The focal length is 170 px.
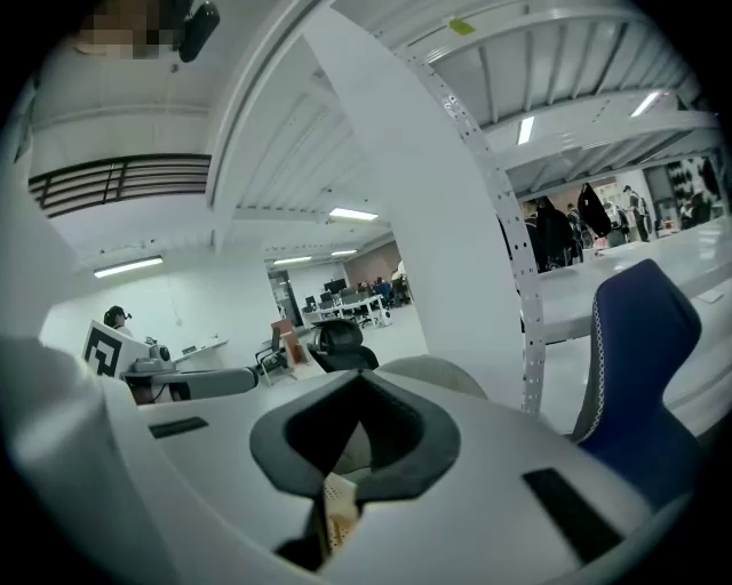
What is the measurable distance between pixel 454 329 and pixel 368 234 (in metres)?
5.051

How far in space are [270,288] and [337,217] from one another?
2120mm

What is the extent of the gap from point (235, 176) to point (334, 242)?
3.876 metres

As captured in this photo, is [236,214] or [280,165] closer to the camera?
[280,165]

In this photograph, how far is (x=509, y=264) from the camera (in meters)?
0.257

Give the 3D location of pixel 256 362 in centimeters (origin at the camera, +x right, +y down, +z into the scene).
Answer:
(-206.5, 143.0, 286.0)

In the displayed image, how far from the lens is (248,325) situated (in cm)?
297.6

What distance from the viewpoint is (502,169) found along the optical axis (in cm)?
27.3

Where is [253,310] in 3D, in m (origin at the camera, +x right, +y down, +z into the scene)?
(-2.241, 0.439, 3.131)

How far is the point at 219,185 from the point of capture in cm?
142.9

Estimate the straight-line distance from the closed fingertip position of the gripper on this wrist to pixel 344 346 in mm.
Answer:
729

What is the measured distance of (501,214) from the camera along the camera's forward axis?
0.993 ft

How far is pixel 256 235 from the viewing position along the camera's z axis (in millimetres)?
3202

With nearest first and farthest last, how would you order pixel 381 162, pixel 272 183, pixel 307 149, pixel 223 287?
1. pixel 381 162
2. pixel 307 149
3. pixel 272 183
4. pixel 223 287

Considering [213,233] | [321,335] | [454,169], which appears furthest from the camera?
[213,233]

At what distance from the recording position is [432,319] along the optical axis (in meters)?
0.370

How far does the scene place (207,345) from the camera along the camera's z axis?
2.195 meters

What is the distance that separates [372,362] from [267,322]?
329.4 centimetres

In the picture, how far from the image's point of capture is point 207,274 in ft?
8.434

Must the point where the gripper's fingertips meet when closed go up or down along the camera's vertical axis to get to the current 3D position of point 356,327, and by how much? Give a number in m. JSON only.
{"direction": "down", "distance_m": 0.138}

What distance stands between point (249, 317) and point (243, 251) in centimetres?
140.4

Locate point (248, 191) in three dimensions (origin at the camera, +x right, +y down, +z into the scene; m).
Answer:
(-1.573, -1.327, 1.913)

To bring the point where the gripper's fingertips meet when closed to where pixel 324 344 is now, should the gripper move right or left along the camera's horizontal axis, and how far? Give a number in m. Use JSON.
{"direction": "left", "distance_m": 0.197}

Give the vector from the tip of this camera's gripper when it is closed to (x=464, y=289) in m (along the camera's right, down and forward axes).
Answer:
(0.208, -0.051, 0.210)

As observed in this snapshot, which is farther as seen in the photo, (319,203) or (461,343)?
(319,203)

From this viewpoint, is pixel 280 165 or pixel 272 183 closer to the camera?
pixel 280 165

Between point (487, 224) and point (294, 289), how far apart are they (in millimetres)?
4727
